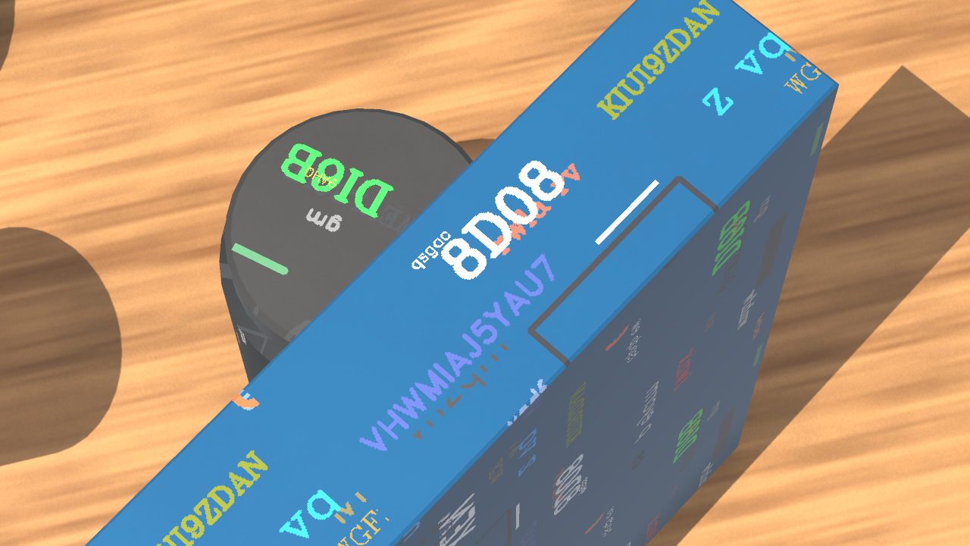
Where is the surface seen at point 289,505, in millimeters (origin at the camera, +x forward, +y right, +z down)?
(543, -42, 50)

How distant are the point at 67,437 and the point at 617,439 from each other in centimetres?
24.6

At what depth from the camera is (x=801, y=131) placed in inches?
22.93

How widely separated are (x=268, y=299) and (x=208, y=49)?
0.190m

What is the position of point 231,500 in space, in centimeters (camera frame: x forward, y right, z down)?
(54.3, -5.5, 4.9)

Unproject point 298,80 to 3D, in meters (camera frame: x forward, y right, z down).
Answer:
(0.881, -0.065, -0.067)

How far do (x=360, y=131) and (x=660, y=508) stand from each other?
0.508 ft

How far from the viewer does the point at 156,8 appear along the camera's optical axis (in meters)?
0.892

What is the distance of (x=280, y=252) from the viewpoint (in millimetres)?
725

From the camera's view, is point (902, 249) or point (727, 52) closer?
point (727, 52)

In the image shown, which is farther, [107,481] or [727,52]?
[107,481]

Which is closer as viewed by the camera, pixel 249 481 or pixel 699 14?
pixel 249 481

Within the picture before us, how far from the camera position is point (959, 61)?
882 millimetres

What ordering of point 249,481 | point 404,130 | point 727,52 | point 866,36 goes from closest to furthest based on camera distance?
point 249,481, point 727,52, point 404,130, point 866,36

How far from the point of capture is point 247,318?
736 mm

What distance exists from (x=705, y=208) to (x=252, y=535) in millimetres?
125

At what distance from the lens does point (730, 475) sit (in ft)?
2.711

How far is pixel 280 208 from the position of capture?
730 millimetres

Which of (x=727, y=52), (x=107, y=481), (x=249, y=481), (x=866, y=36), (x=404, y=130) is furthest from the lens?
(x=866, y=36)

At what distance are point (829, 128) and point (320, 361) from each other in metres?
0.360

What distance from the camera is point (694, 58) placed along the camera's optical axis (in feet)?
1.910

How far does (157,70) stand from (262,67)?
0.121 ft

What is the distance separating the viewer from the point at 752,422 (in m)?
0.833
